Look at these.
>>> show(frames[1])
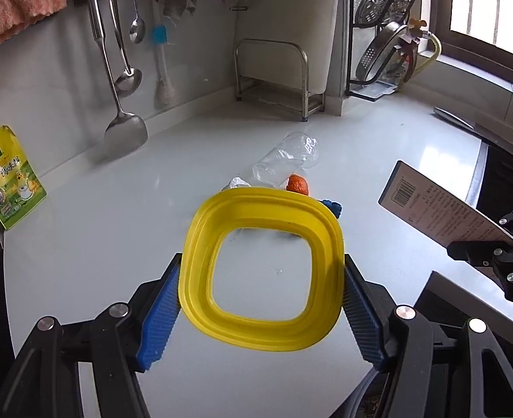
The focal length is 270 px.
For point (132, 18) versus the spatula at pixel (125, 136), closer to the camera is point (132, 18).
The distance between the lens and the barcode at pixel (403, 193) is 18.6cm.
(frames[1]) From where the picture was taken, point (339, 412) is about 18.5cm away.
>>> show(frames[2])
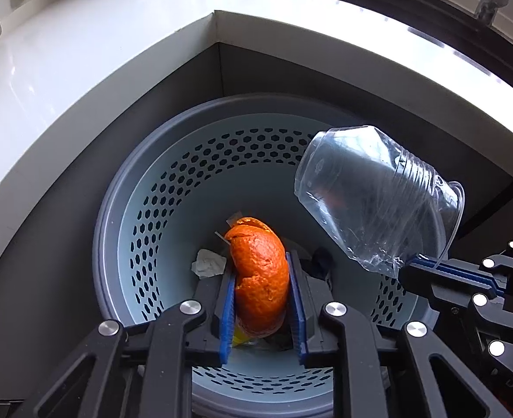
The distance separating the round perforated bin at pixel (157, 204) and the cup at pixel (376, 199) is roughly 19.5cm.
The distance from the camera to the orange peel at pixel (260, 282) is 9.4cm.
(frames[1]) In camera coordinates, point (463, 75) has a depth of 51.6cm.
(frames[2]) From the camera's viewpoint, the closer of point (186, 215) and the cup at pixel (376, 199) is the cup at pixel (376, 199).
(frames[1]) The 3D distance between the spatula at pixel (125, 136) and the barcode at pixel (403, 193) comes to 48.6cm.
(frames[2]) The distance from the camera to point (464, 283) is 9.7cm.
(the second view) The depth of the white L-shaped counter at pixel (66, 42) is 19.1cm.
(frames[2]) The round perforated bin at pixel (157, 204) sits 24.6cm from the camera.
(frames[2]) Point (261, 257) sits 9.9cm from the camera.
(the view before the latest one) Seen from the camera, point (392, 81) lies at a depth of 65.2cm.
